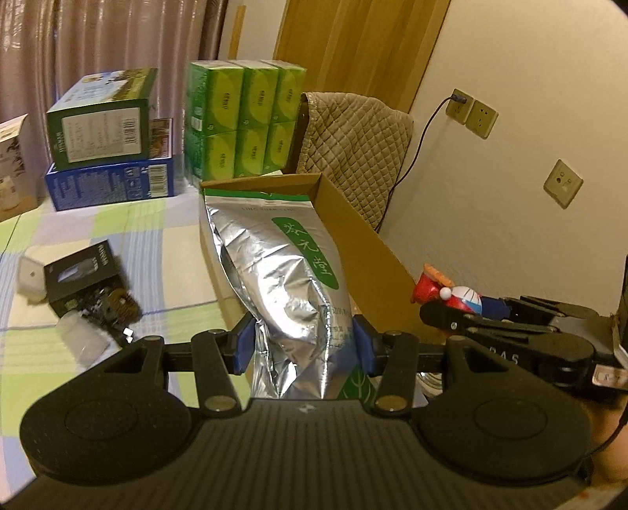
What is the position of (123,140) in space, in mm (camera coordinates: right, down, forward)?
(-326, -193, 424)

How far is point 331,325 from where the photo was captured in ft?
0.427

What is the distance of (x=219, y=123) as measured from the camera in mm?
506

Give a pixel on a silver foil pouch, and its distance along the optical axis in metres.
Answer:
[283, 275], 0.141 metres

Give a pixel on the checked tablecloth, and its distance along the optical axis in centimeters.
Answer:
[165, 251], 45.6 centimeters

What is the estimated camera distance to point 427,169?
2.845 ft

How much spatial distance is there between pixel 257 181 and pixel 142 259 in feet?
0.754

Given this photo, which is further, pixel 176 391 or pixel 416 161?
pixel 416 161

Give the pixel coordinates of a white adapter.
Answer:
[30,275]

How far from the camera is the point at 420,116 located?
0.844m

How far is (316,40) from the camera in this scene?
0.594 m

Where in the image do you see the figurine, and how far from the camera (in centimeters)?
(448, 294), 21.7 centimeters

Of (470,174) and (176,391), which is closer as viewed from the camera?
(176,391)

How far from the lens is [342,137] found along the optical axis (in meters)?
0.778

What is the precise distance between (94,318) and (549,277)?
93.6cm

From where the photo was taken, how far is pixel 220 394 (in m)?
0.063

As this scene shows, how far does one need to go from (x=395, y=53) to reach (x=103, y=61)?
4.183 feet

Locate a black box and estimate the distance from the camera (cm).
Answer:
[79, 275], 32.6 cm

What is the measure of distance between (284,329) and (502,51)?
0.872 m

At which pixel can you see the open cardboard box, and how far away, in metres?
(369, 251), 0.417 metres

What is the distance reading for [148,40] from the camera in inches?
37.84

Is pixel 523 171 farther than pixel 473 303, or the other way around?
pixel 523 171

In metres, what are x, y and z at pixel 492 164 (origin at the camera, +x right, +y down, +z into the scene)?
(0.507, -0.229, 0.657)
